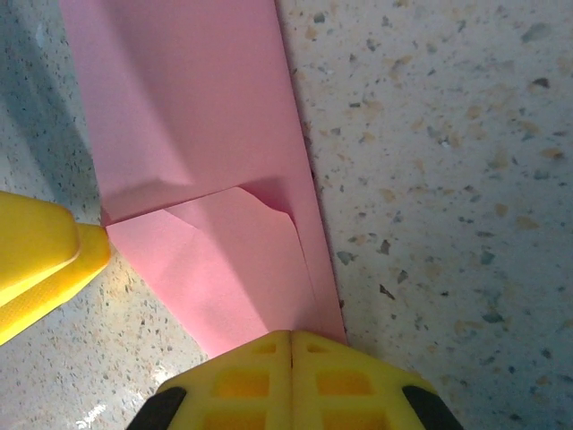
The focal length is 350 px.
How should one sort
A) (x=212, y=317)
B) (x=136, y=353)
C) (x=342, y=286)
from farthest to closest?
1. (x=136, y=353)
2. (x=212, y=317)
3. (x=342, y=286)

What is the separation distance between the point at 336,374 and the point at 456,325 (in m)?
0.026

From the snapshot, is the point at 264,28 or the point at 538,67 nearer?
the point at 538,67

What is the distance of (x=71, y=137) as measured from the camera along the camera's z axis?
151 millimetres

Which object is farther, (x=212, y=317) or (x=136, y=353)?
(x=136, y=353)

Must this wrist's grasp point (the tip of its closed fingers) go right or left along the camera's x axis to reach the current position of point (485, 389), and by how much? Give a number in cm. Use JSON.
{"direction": "right", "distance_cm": 3.8}

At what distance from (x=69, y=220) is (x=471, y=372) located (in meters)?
0.104

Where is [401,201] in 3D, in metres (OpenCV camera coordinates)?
(0.024, -0.004, 0.074)

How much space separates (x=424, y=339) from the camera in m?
0.074

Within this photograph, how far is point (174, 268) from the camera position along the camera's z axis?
117 mm

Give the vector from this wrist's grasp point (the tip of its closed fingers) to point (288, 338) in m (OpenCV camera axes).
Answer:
(-0.001, -0.006, -0.009)

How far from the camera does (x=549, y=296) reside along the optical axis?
61mm

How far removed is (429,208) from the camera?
0.231 feet

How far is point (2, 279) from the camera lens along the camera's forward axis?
7.7 centimetres

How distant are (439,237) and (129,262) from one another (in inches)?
4.36

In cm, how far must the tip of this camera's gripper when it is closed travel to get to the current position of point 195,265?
4.0

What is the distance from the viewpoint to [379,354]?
81 millimetres

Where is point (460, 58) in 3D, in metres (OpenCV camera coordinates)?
(0.032, -0.029, 0.064)

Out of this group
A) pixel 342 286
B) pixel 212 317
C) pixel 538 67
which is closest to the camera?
pixel 538 67

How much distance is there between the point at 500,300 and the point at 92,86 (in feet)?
0.488

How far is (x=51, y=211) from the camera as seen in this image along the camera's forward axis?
0.091 meters

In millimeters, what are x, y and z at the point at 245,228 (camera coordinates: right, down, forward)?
(-11, 3, 96)

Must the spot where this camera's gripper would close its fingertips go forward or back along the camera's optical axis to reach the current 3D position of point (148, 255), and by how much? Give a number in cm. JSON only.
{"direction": "forward", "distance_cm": 3.1}

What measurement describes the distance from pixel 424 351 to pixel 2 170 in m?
0.241

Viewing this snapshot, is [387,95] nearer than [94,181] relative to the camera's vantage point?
Yes

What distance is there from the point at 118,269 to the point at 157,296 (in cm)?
2.6

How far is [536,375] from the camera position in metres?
0.064
